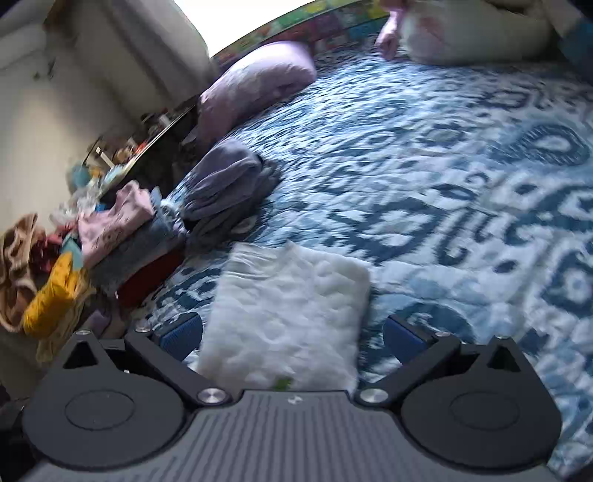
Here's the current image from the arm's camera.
Does the bedspread near column 445, row 185 lie beyond 20 centimetres of the camera? Return JSON. -> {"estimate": true}
What depth does the camera see the point at column 342, row 52 at, in centimeters? Return JSON. -> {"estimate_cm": 130.6}
From the camera, how far is the point at column 277, row 106, in centimeters? Return JSON. -> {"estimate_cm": 111.0}
Depth to the point at column 199, row 247, please. Answer in centimeters. Return JSON. -> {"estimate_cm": 58.1}
